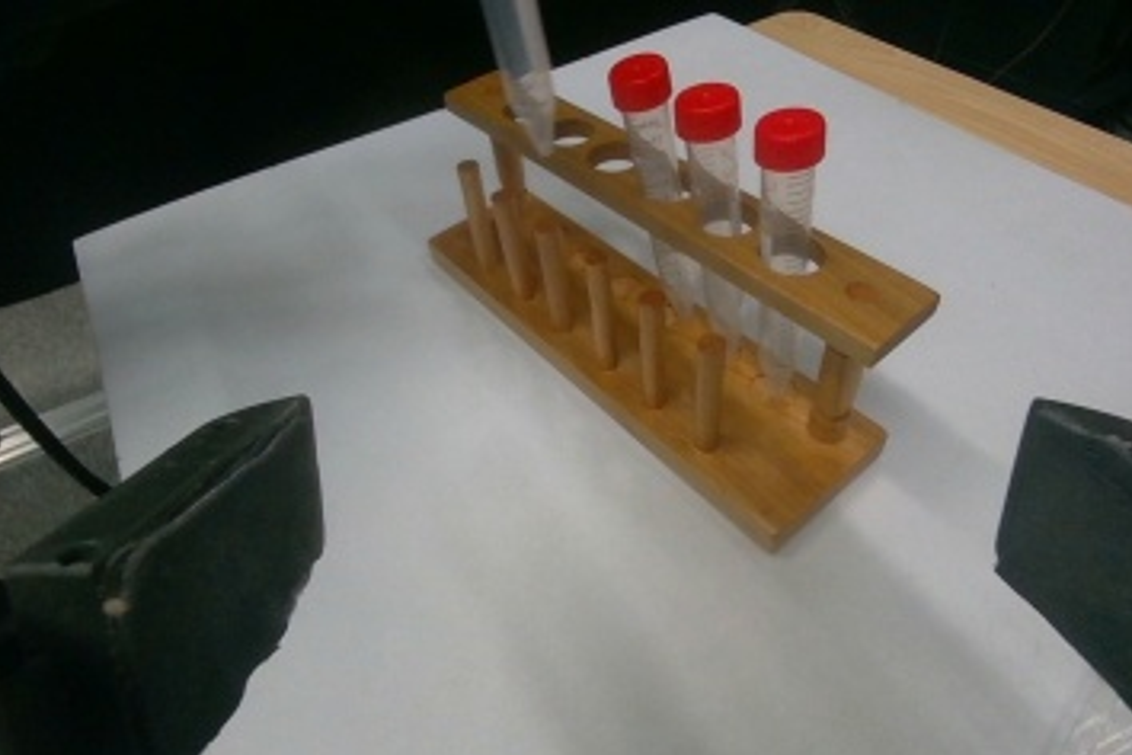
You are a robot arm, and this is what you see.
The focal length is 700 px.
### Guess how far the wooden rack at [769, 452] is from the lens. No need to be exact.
Estimated at 0.27 m.

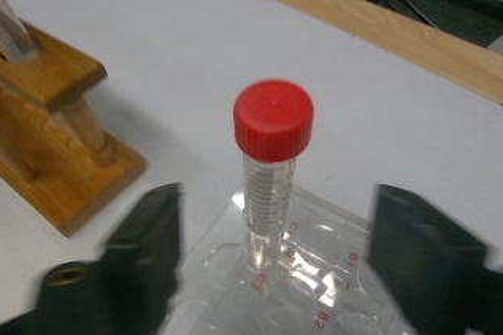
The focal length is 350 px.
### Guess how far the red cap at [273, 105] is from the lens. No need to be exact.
Estimated at 0.09 m.

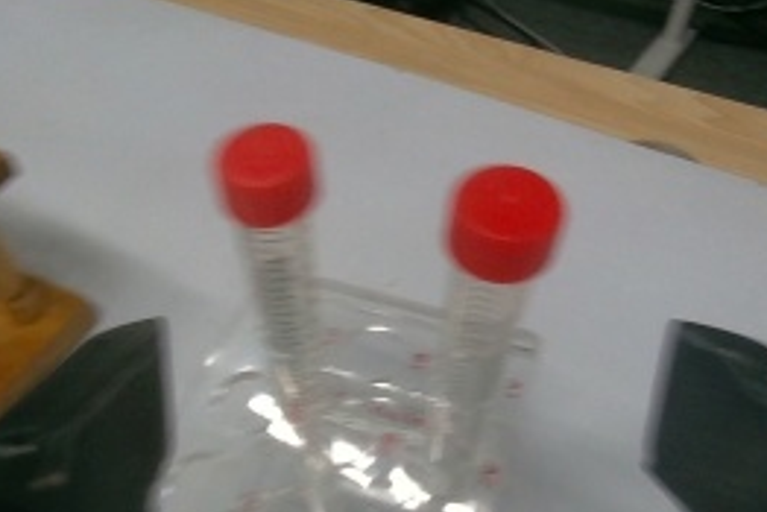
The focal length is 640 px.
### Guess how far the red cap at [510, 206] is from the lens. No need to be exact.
Estimated at 0.11 m.

